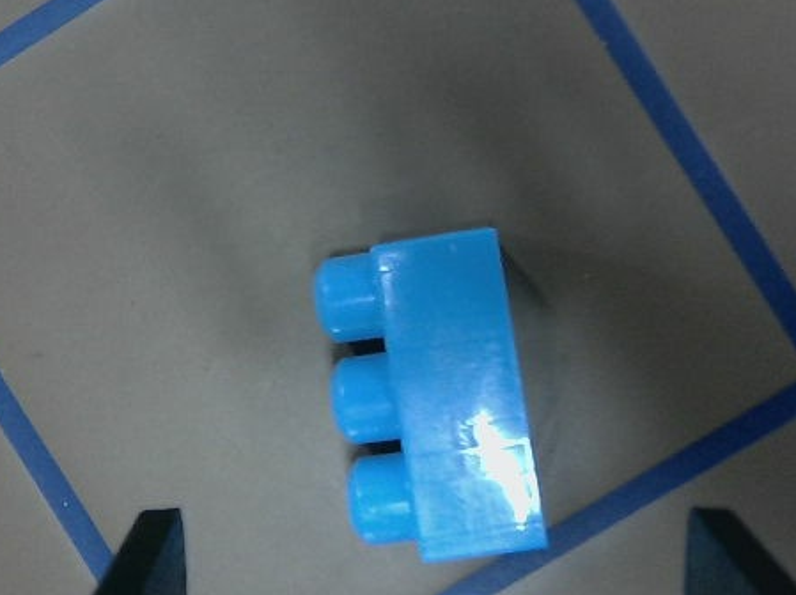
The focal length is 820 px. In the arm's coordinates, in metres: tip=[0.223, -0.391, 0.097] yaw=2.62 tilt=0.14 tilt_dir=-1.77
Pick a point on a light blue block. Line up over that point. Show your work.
Light blue block: at (445, 404)
Where the gripper would land: (435, 441)
Error right in the image: about 0.002 m
Error up in the image: about 0.010 m
Image right, in the arm's axes = (cos(yaw), sin(yaw)) = (cos(2.62), sin(2.62)) = (-0.867, 0.498)
Image up, in the arm's axes = (-sin(yaw), cos(yaw)) = (-0.498, -0.867)
Move = error right * image right + error up * image up = 0.002 * (-0.867, 0.498) + 0.010 * (-0.498, -0.867) = (-0.007, -0.008) m
New position = tip + move = (0.223, -0.391) + (-0.007, -0.008) = (0.216, -0.399) m
Length of the move = sqrt((-0.007)^2 + (-0.008)^2) = 0.011 m
Already lined up (within 0.02 m)? 0.011 < 0.02, so yes
